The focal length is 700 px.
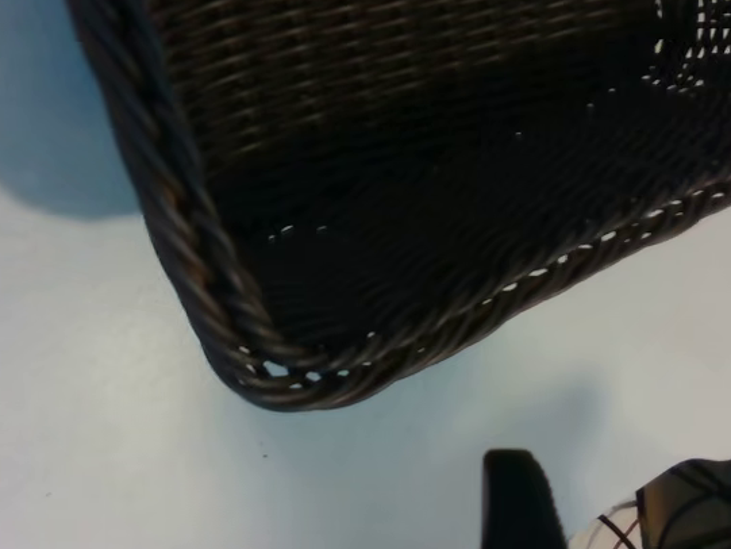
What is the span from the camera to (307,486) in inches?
8.44

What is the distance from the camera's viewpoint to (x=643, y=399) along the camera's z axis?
28.5 cm

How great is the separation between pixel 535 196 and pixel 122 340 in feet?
0.35

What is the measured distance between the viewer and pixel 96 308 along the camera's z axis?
166 millimetres

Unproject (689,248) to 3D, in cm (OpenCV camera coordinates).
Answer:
(12.7, -1.0, 27.6)

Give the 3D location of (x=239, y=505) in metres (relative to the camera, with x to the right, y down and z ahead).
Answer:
(-0.036, 0.066, 0.203)

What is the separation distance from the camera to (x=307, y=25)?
0.17 m

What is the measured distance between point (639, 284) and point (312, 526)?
149mm

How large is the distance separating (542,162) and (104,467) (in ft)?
0.45

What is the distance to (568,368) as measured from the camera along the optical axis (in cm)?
25.9

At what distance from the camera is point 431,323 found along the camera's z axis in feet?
0.48

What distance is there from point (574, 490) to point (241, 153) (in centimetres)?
19.5

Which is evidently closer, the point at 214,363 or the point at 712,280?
the point at 214,363

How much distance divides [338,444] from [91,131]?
0.383 ft

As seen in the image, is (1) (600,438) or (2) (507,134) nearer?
(2) (507,134)

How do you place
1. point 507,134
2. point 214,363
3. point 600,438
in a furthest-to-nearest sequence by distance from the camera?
1. point 600,438
2. point 507,134
3. point 214,363

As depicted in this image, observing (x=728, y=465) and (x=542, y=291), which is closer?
(x=542, y=291)

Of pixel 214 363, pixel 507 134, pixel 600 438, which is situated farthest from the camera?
pixel 600 438

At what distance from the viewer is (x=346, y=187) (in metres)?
0.18

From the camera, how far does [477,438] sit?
0.25m

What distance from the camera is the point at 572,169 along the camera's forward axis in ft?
0.58

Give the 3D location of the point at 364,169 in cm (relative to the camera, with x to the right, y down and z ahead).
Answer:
(0.0, -2.8, 18.6)

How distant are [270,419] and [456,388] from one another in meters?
0.07
